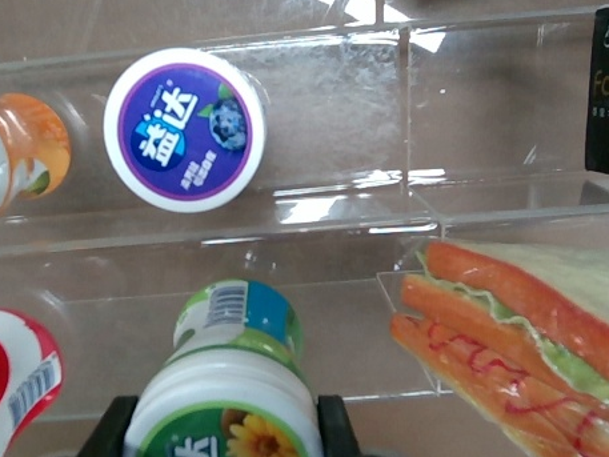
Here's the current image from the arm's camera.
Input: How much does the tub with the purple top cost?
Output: I can't tell; no price is visible.
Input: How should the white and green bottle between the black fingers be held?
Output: Firmly around its sides, without squeezing hard.
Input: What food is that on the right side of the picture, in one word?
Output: Sandwich
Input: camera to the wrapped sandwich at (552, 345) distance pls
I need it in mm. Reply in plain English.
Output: That's 148 mm.
